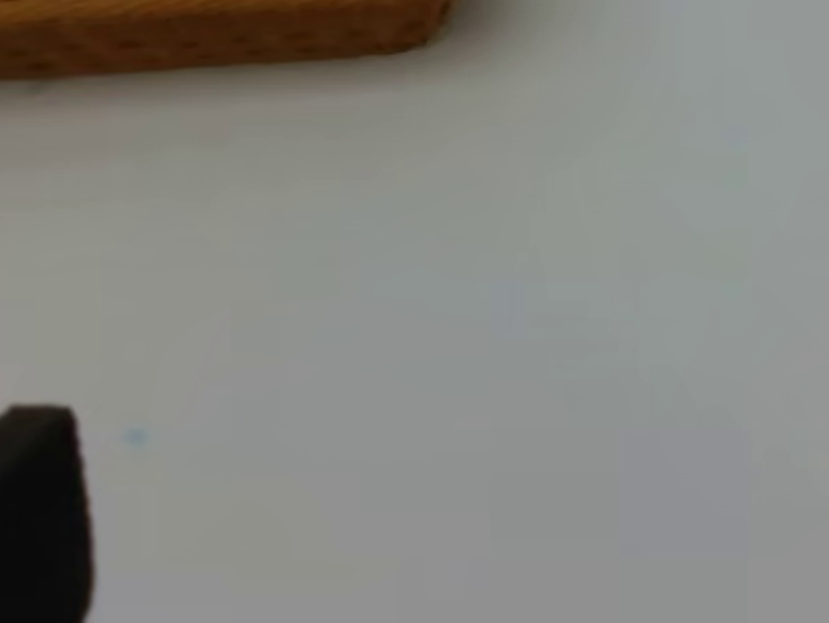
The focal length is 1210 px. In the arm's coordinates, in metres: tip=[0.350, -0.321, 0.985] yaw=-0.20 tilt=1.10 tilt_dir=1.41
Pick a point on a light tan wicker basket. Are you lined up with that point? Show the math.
Light tan wicker basket: pixel (166, 17)
Where the gripper would land, going straight down: below the image
Error right in the image ≈ -0.149 m
Error up in the image ≈ 0.308 m
Image right, in the arm's axes = (cos(yaw), sin(yaw)) = (cos(-0.20), sin(-0.20)) = (0.980, -0.199)
Image up, in the arm's axes = (-sin(yaw), cos(yaw)) = (0.199, 0.980)
Move = error right × image right + error up × image up = -0.149 × (0.980, -0.199) + 0.308 × (0.199, 0.980) = (-0.085, 0.331) m
New position = tip + move = (0.350, -0.321) + (-0.085, 0.331) = (0.265, 0.010) m
Length of the move = √((-0.085)² + 0.331²) = 0.342 m
Lined up (within 0.02 m)? 0.342 ≥ 0.02, so no
